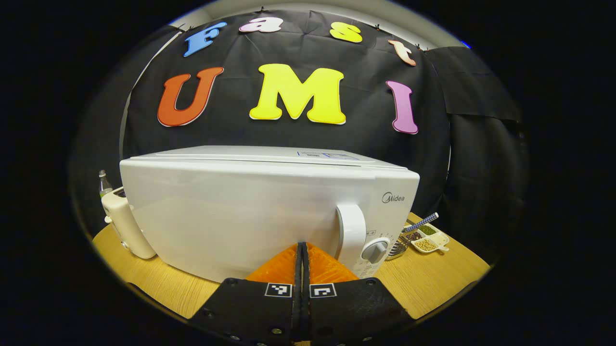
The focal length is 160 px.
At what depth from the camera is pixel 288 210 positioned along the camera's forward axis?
0.125m

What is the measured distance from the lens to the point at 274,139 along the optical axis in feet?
1.626

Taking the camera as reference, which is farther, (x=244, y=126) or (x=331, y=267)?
(x=244, y=126)

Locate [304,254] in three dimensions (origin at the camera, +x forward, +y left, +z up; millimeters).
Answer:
(113, 1, -75)

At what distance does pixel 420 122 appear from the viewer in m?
0.529

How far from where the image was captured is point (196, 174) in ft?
0.351

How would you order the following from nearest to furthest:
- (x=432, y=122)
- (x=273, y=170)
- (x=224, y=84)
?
1. (x=273, y=170)
2. (x=224, y=84)
3. (x=432, y=122)

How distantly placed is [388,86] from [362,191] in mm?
650

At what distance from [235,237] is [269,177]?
0.078m

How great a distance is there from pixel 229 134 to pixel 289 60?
1.353 ft

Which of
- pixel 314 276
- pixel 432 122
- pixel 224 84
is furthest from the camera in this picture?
pixel 432 122

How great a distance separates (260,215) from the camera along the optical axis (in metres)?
0.123

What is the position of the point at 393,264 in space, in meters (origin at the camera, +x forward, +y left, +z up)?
(0.251, -0.199, -0.228)

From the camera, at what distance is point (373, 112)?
50.0cm

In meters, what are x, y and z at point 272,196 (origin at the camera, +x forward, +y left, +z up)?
(0.120, 0.027, -0.019)

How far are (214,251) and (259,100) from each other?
20.39 inches

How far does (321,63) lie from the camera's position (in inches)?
18.09

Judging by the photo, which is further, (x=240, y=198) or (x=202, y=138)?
(x=202, y=138)

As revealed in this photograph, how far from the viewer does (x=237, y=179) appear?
113mm

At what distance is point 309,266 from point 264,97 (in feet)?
1.817

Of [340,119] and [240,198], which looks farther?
[340,119]

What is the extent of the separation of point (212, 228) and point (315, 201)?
105mm

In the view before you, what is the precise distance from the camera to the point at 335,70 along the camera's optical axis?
47.1 cm
